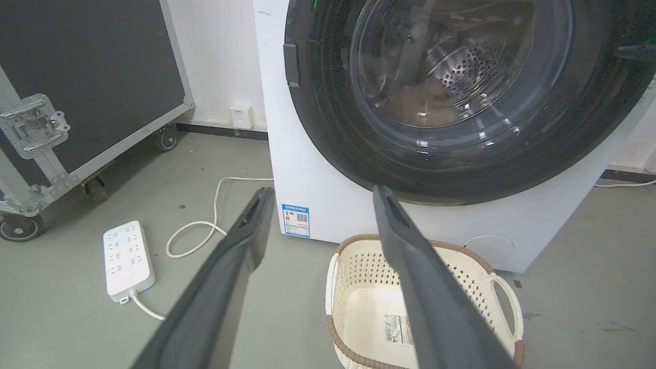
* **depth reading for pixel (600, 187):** 35.4in
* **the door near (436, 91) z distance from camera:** 17.2in
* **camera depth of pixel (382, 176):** 18.3in
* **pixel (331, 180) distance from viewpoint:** 21.4in
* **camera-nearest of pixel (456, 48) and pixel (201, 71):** Pixel (456, 48)
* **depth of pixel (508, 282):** 24.2in
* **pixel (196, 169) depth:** 39.9in
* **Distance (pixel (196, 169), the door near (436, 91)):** 36.7in
